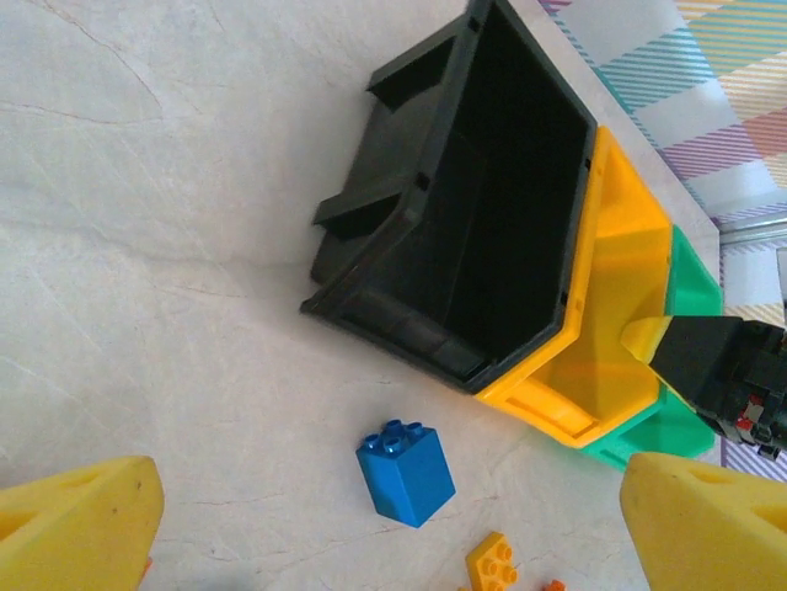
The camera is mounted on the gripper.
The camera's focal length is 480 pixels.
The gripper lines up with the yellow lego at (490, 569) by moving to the right.
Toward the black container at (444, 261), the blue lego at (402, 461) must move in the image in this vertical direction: up.
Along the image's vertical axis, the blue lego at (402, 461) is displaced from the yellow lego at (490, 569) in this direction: up.
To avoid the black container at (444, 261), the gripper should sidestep left.
